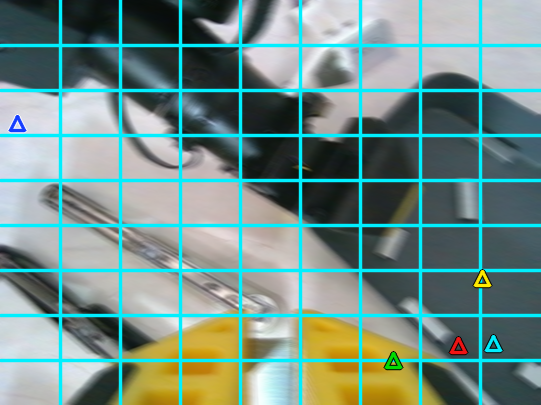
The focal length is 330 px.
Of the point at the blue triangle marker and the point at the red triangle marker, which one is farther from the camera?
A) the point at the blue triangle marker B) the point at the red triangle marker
A
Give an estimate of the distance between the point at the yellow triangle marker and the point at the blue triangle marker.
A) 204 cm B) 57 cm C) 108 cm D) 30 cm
B
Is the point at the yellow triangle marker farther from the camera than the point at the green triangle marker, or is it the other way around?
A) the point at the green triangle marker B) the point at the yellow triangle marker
B
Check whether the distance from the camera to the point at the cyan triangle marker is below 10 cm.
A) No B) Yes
A
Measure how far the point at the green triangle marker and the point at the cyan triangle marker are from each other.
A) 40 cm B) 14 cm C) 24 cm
C
